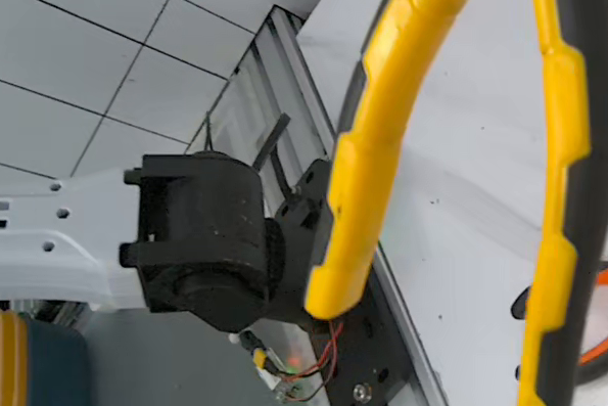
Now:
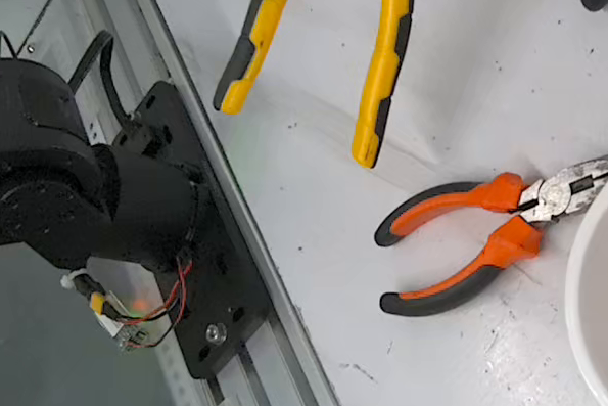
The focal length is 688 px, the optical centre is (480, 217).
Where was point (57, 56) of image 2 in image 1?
[231, 136]
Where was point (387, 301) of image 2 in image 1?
[522, 372]
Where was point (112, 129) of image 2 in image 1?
[277, 201]
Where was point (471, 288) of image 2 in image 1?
[604, 365]
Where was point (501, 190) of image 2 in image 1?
out of view
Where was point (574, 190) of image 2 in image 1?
out of view
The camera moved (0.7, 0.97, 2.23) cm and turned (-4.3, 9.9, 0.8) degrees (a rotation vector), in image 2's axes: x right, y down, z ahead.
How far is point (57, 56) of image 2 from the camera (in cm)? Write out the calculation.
In image 1: (231, 136)
Lens distortion: small, but non-square pixels can throw off triangulation
Depth by eye ~ 60.1 cm
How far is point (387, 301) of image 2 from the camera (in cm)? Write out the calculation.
In image 1: (522, 372)
Lens distortion: small, but non-square pixels can throw off triangulation
Depth by eye ~ 34.5 cm
